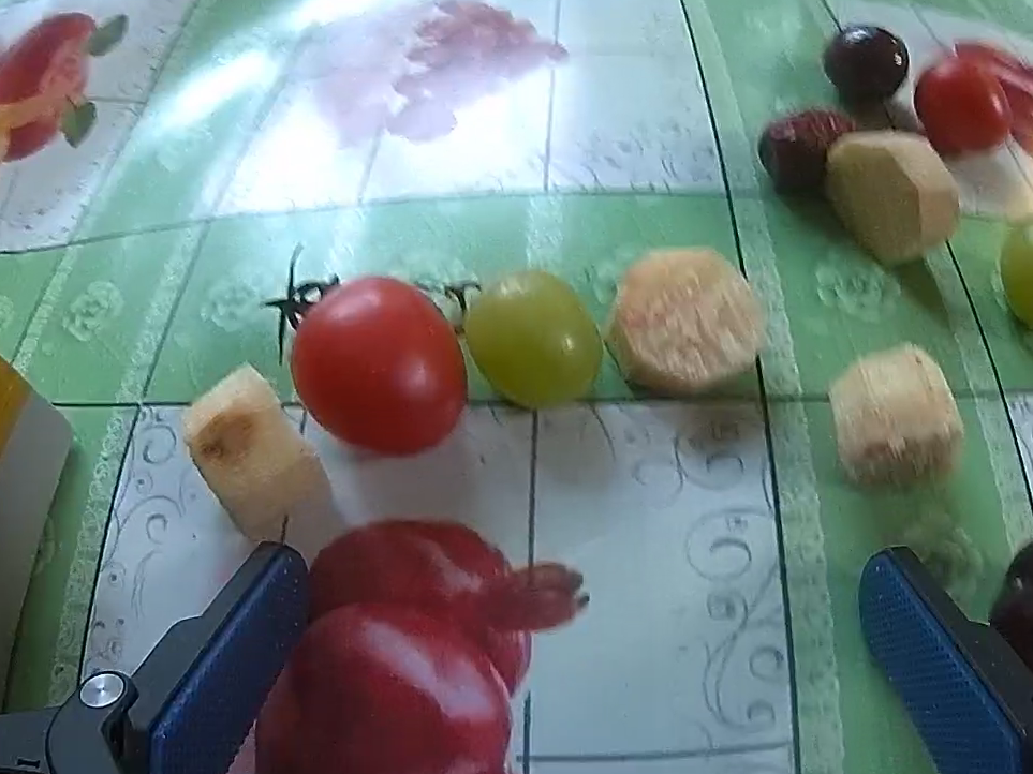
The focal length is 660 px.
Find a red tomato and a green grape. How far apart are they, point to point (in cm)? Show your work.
Red tomato: pixel (380, 365), depth ~ 11.0 cm
Green grape: pixel (535, 338), depth ~ 11.9 cm
Gap across the image ~ 2.7 cm
Depth gap = 11.9 - 11.0 = 0.9 cm
Straight-line distance = sqrt(gap across the image**2 + depth gap**2) = sqrt(2.7**2 + 0.9**2) = 2.8 cm
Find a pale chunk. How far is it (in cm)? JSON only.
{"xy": [256, 450], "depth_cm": 10.1}
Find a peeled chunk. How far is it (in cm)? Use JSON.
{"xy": [685, 319], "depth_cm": 12.6}
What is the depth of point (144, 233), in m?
0.16
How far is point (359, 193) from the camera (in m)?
0.16
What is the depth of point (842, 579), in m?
0.11
